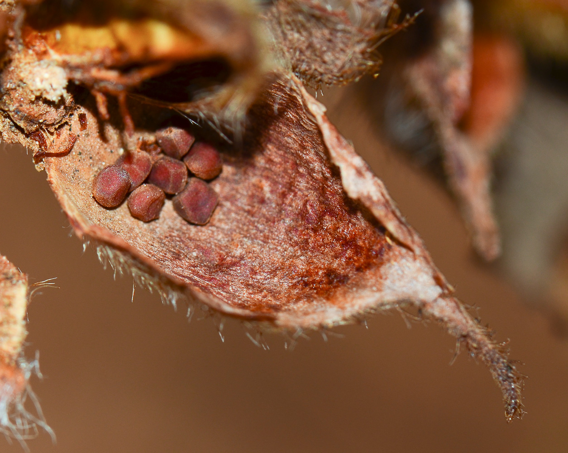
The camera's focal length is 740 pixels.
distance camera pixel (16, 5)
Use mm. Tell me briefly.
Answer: I'd estimate 17 millimetres.
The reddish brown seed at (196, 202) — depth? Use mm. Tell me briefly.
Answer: Its depth is about 20 millimetres.
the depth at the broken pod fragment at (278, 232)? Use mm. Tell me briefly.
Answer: 20 millimetres, roughly.
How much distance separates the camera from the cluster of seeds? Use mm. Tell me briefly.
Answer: I'd estimate 20 millimetres.
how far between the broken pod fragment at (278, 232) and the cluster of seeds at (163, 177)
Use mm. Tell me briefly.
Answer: Approximately 3 millimetres.
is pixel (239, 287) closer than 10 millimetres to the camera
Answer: no
